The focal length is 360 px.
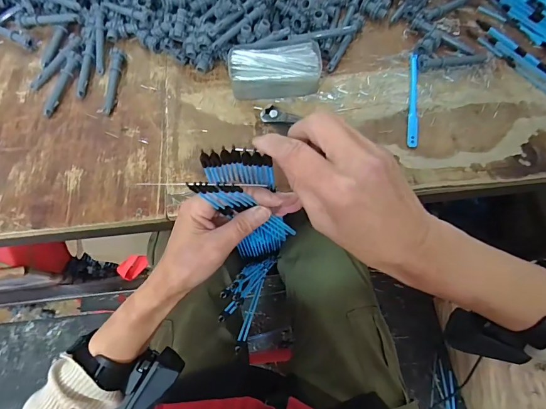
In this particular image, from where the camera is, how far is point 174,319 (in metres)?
0.461

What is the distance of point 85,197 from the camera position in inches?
16.88

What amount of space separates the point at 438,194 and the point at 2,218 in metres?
0.533

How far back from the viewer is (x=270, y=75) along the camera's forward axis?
0.468m

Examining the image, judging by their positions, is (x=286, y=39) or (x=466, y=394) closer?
(x=286, y=39)

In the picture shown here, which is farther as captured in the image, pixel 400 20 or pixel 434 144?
pixel 400 20

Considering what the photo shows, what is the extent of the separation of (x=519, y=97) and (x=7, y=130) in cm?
69.1

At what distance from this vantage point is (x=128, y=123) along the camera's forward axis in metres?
0.470

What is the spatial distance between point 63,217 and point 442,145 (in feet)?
1.559

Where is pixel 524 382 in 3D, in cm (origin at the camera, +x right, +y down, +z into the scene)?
(45.5, 32.2, 64.3)

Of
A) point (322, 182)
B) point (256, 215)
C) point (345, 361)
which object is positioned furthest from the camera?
point (345, 361)

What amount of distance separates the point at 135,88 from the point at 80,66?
82mm

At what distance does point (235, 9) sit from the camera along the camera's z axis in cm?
48.4

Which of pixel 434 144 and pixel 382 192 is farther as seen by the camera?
pixel 434 144

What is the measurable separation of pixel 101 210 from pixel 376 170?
335 millimetres

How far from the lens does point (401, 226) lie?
0.244 meters

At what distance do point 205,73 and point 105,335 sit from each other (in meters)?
0.353

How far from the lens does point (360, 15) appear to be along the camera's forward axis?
20.91 inches

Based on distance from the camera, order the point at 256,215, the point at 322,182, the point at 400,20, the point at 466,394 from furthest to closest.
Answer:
the point at 466,394 > the point at 400,20 > the point at 256,215 > the point at 322,182

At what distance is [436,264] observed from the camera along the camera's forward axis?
25.0 centimetres

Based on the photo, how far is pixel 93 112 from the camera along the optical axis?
1.562ft

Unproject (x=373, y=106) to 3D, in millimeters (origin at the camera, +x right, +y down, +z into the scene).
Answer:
(135, -131, 478)

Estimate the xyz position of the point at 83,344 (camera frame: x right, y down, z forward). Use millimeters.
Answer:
(-174, 128, 325)
